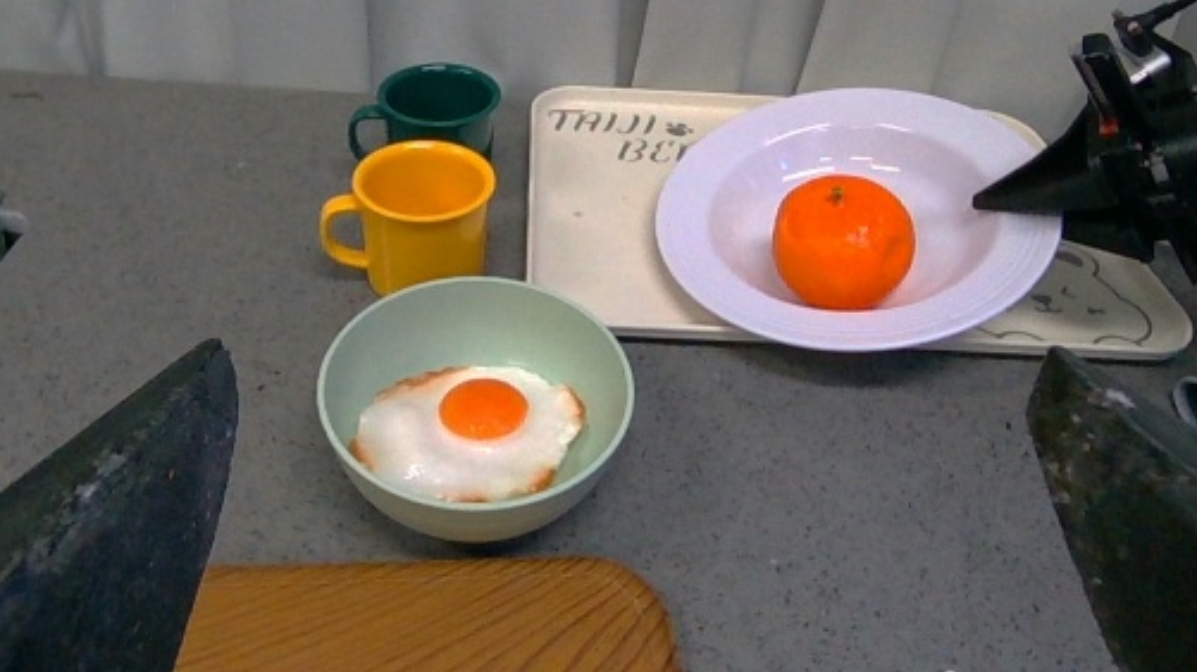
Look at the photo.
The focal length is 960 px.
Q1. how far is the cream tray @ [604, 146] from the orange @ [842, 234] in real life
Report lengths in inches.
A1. 8.4 inches

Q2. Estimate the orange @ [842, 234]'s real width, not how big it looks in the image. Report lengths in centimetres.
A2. 7.4 centimetres

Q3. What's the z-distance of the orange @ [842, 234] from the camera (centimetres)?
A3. 51.3 centimetres

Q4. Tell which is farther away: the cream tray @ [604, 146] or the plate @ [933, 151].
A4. the cream tray

